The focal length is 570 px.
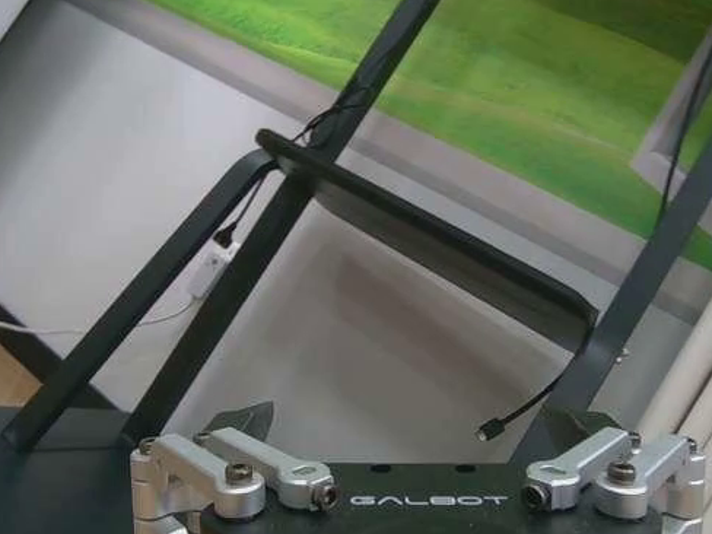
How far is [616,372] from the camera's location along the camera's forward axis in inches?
32.40

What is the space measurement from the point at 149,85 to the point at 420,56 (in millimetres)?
587

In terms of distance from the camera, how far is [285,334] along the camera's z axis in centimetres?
100.1

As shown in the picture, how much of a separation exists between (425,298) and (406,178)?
0.713ft

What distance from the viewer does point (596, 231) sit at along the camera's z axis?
88.2cm

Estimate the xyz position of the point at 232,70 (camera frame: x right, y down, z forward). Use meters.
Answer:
(-0.250, -0.398, 1.180)

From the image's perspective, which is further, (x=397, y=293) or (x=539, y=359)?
(x=397, y=293)

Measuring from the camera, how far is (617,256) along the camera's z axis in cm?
86.3

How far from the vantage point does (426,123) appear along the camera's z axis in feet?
3.338

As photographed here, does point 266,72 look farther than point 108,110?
No

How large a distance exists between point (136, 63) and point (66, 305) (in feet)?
1.772

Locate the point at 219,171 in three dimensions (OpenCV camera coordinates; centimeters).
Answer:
(-26.4, -18.5, 112.6)

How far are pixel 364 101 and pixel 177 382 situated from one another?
0.537 m

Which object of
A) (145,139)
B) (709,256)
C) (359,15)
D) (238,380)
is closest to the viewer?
(709,256)

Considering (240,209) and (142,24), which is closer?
(240,209)

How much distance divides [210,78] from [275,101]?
16.7 cm

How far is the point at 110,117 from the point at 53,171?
6.77 inches

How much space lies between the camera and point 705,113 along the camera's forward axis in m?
0.875

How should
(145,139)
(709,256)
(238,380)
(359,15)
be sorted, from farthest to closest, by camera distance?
(145,139)
(359,15)
(238,380)
(709,256)

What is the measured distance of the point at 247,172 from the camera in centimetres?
80.9

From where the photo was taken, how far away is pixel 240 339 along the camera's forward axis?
3.365 ft

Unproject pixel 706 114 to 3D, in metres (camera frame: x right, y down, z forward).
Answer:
(0.550, -0.239, 0.873)

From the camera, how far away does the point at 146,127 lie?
1.214m
